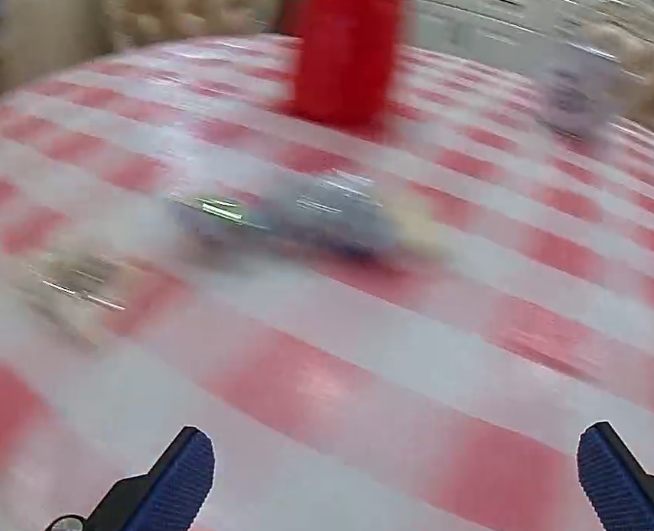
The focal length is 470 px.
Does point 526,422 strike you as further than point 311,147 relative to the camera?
No

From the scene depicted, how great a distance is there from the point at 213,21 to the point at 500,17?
144.6cm

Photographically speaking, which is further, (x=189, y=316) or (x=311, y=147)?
(x=311, y=147)

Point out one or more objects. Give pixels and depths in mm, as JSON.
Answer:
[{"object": "red container", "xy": [345, 31], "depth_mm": 450}, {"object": "checked tabletop", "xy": [395, 374], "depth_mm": 228}]

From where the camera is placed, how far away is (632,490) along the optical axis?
73 mm

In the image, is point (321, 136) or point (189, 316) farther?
point (321, 136)

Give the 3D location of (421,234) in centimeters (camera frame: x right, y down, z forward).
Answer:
(6.8, -2.2, 33.3)

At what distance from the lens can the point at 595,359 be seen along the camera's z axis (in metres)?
0.246

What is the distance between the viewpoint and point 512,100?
2.411ft

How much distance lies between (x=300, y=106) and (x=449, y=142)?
171mm

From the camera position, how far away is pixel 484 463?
7.40 inches

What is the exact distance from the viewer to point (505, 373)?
23.3 centimetres

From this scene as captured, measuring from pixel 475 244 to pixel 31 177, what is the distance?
15.27 inches

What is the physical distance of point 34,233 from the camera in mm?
299

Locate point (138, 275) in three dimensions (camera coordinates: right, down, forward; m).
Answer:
(-0.116, 0.004, 0.273)

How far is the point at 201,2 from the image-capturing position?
3.912 feet

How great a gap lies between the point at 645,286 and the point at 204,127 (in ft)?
1.458

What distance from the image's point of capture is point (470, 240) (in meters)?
0.339
